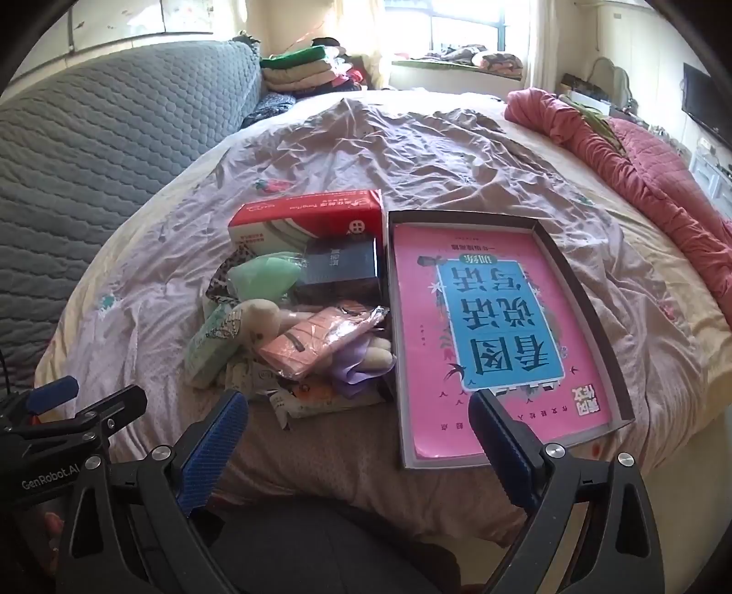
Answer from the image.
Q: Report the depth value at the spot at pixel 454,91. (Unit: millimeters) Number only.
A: 2094
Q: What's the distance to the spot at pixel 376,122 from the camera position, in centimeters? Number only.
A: 68.1
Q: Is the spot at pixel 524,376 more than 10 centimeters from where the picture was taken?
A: Yes
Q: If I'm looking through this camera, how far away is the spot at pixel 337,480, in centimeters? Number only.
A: 19.6
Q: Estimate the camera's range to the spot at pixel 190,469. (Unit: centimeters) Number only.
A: 6.0
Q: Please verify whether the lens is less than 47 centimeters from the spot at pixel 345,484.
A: Yes
